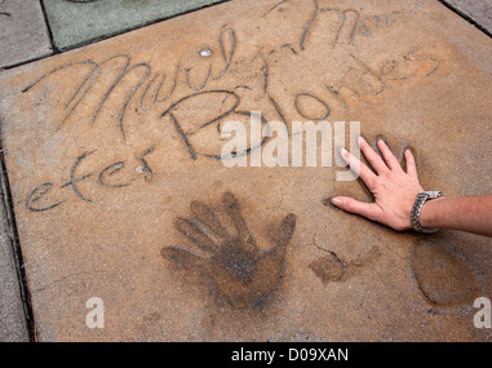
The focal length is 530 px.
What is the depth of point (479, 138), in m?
0.83
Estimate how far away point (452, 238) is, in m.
0.72
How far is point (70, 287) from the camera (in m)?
0.68
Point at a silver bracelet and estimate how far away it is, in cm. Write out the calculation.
Location: (419, 209)
Endpoints: (417, 231), (428, 191)
Apparent size = √((428 − 417)² + (231 − 191)²) = 41 px
Real size ≈ 5.5 cm
Depth = focal length × real size / apparent size = 530 × 5.5 / 41 = 71.1 cm
